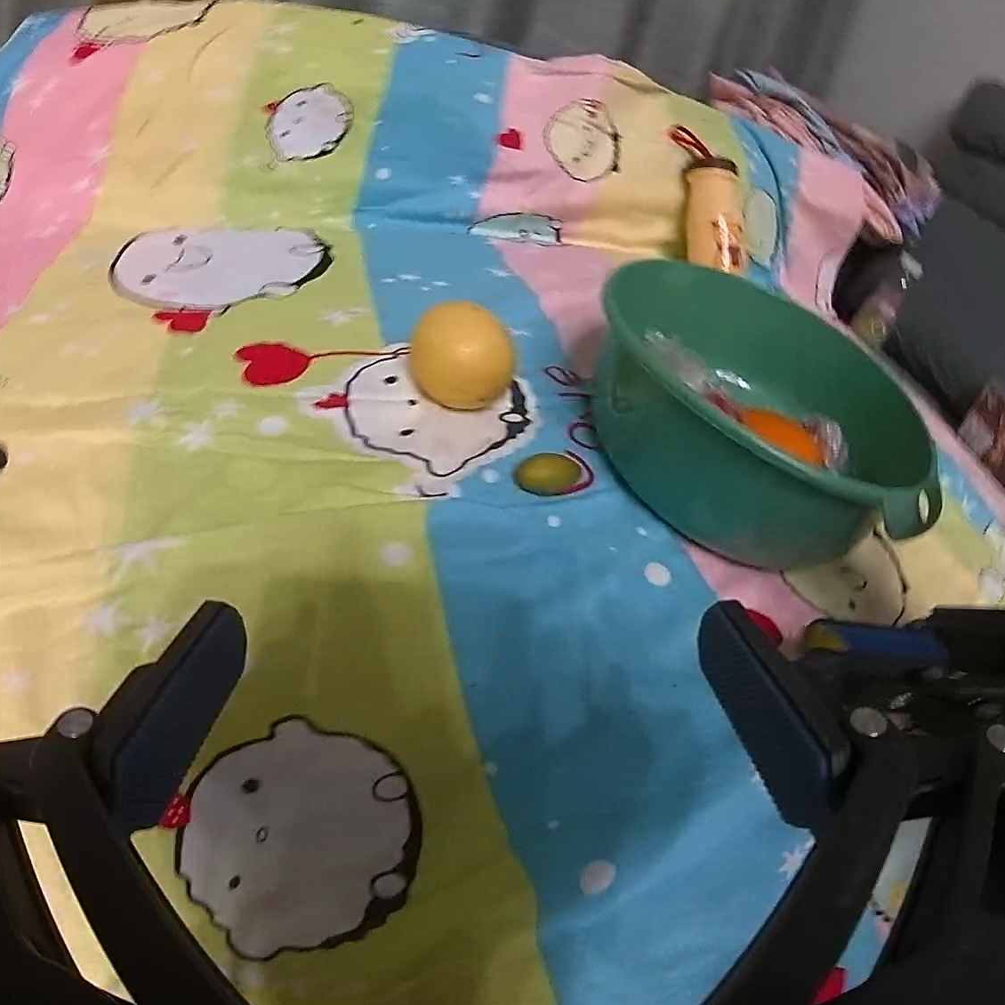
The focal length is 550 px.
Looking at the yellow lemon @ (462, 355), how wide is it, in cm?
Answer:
Roughly 5.3 cm
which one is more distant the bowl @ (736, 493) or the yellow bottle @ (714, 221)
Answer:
The yellow bottle
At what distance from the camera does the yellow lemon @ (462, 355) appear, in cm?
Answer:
Roughly 25.9 cm
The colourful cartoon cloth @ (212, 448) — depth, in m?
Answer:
Roughly 0.217 m
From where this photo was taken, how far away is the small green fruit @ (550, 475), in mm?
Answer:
Roughly 239 mm
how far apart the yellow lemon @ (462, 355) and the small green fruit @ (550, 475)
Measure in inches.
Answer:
Roughly 2.8 in
